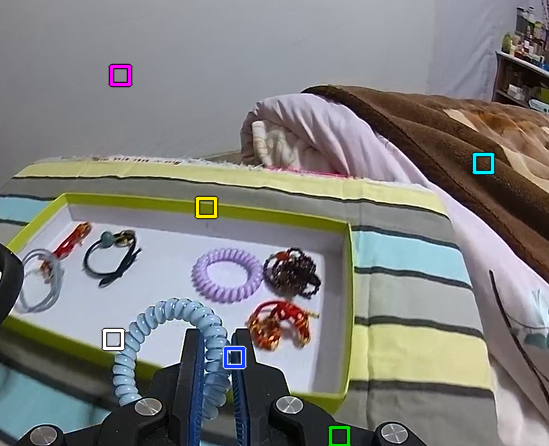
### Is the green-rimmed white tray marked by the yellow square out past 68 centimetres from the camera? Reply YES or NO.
NO

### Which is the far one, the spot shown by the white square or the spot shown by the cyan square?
The spot shown by the cyan square

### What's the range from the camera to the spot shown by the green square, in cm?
6.2 centimetres

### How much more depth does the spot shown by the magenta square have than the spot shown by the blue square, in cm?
94.7 centimetres

